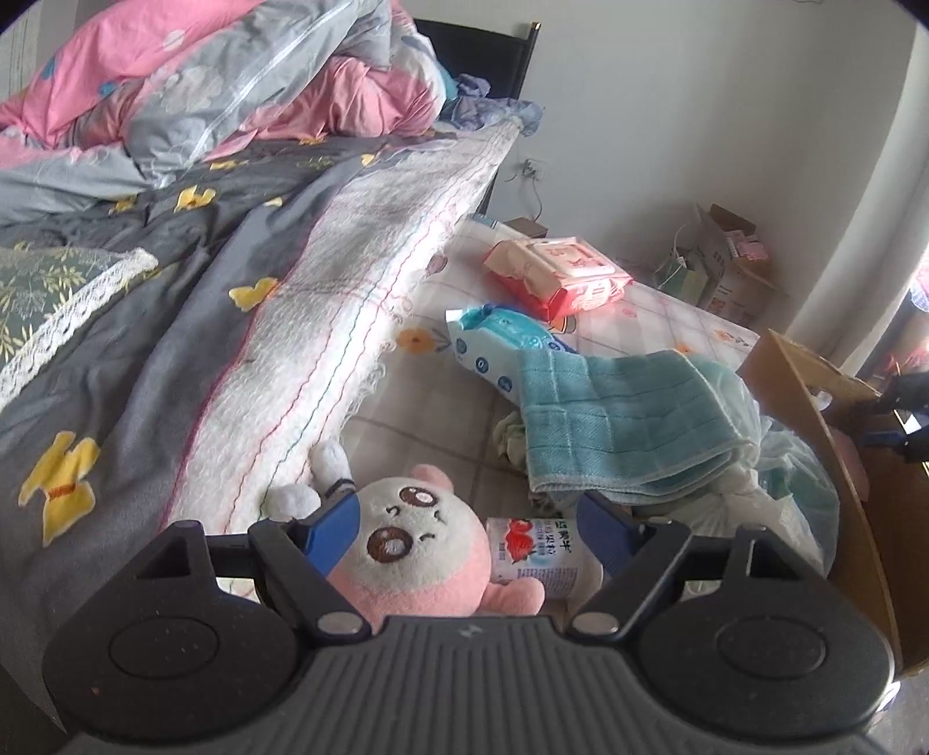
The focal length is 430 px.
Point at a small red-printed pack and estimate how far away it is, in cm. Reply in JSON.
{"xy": [556, 276], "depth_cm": 47.0}
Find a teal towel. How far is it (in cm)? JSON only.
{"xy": [640, 431], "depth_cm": 28.3}
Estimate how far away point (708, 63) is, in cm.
123.6
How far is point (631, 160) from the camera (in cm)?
163.9
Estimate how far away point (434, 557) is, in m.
0.188
